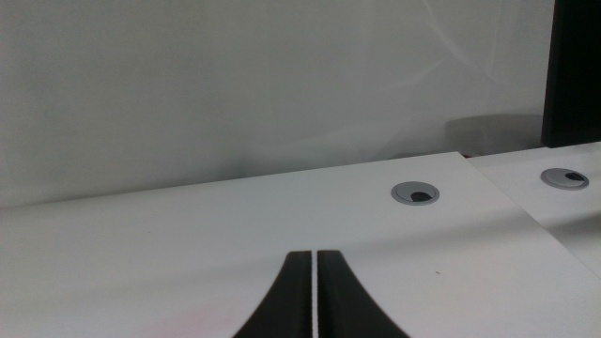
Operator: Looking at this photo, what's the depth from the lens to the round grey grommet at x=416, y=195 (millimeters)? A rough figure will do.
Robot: 520
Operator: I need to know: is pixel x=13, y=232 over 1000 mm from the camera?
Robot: no
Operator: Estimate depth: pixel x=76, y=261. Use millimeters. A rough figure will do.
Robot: 449
